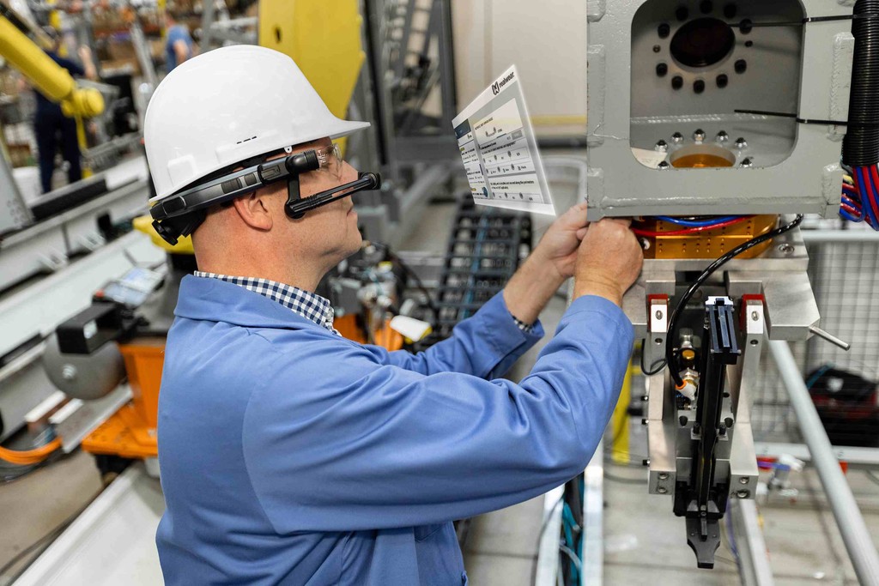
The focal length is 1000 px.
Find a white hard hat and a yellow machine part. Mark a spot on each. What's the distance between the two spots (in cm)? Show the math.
White hard hat: pixel (231, 113), depth ≈ 126.4 cm
Yellow machine part: pixel (706, 240), depth ≈ 128.6 cm
Gap across the image ≈ 62.6 cm
Depth gap = 128.6 - 126.4 = 2.2 cm
Straight-line distance = sqrt(gap across the image^2 + depth gap^2) = sqrt(62.6^2 + 2.2^2) = 62.6 cm
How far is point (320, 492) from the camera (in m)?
1.15
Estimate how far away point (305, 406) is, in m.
1.13
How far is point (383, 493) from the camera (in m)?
1.15
